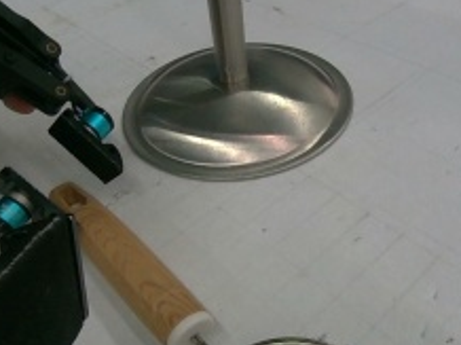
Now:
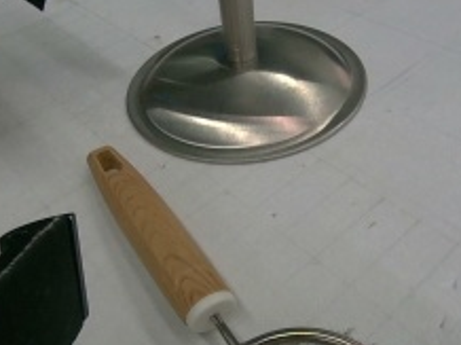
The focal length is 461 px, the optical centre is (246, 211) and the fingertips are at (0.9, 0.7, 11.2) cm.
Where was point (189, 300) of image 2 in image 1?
[168, 323]
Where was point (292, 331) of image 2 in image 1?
[279, 341]
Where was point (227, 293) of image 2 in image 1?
[205, 313]
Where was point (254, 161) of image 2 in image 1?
[246, 178]
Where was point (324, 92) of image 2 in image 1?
[313, 111]
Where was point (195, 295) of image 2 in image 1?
[174, 318]
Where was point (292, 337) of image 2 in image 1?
out of view
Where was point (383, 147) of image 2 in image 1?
[369, 164]
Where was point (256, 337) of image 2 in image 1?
out of view
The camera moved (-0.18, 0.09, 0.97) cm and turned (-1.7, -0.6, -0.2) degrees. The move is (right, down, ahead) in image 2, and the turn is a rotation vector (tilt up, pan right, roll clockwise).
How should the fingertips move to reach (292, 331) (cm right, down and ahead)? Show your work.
In image 1: (279, 341)
Lens distortion: small
With the camera's turn undone = (279, 341) rotated by (1.7, 0.6, 0.2) degrees = (283, 327)
Shift in x = 283 - 292 = -9 px, too small to triangulate
Estimated depth ≈ 16.8 cm
Right of the camera = (x - centre x) × depth / focal length = (292 - 246) × 16.8 / 461 = 1.7 cm
Down from the camera = (y - centre y) × depth / focal length = (331 - 211) × 16.8 / 461 = 4.4 cm
Offset = (right, down, depth) - fingertips = (1.7, 4.4, 16.8) - (0.9, 0.7, 11.2) = (0.8, 3.7, 5.6) cm
Between the fingers? no
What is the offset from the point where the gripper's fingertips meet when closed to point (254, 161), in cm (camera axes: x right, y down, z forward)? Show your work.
In image 1: (246, 178)
Lens distortion: small
With the camera's turn undone = (246, 178) rotated by (1.7, 0.6, 0.2) degrees = (251, 164)
Shift in x = 251 - 254 = -3 px, too small to triangulate
Estimated depth ≈ 23.9 cm
Right of the camera = (x - centre x) × depth / focal length = (254 - 246) × 23.9 / 461 = 0.4 cm
Down from the camera = (y - centre y) × depth / focal length = (161 - 211) × 23.9 / 461 = -2.6 cm
Offset = (right, down, depth) - fingertips = (0.4, -2.6, 23.9) - (0.9, 0.7, 11.2) = (-0.5, -3.3, 12.7) cm
Between the fingers? no
